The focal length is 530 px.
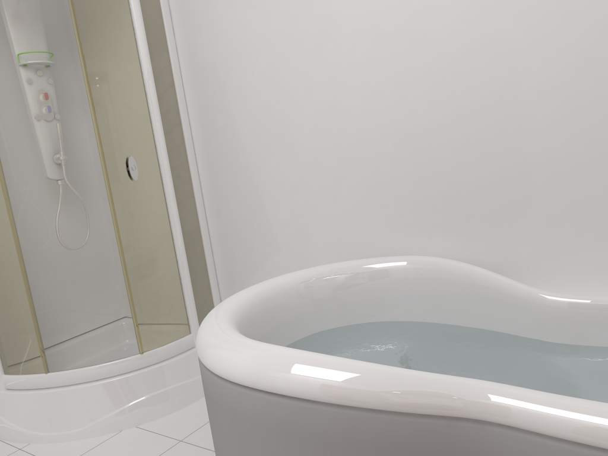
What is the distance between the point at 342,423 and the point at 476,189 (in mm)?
1062

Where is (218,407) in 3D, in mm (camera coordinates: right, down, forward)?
(-214, 452, 1324)

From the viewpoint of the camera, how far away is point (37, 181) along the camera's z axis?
9.31ft

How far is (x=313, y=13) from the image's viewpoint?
208cm

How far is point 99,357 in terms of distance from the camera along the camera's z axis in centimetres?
298

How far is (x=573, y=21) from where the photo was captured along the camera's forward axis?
1580 millimetres

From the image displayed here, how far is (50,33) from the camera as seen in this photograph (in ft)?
9.58

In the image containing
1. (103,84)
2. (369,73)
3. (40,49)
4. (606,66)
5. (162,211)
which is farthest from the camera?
(40,49)

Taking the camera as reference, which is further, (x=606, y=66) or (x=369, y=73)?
(x=369, y=73)

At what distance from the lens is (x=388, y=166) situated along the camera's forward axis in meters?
2.03

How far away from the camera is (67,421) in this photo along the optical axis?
228 centimetres

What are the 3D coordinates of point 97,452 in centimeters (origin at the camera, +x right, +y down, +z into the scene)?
(-84, 92, 216)

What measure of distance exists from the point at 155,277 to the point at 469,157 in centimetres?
144

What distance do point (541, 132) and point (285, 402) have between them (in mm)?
1190

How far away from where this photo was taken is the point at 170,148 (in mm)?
2463

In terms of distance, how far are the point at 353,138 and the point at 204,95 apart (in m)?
0.83

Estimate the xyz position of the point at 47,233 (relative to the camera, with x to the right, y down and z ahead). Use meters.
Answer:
(-1.40, 0.03, 2.87)

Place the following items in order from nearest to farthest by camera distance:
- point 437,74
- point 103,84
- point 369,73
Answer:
point 437,74 → point 369,73 → point 103,84

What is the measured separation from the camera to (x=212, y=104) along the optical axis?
98.0 inches

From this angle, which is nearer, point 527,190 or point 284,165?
point 527,190

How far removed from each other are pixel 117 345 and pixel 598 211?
262 cm

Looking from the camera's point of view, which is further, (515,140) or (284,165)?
(284,165)

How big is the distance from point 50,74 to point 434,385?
2539mm
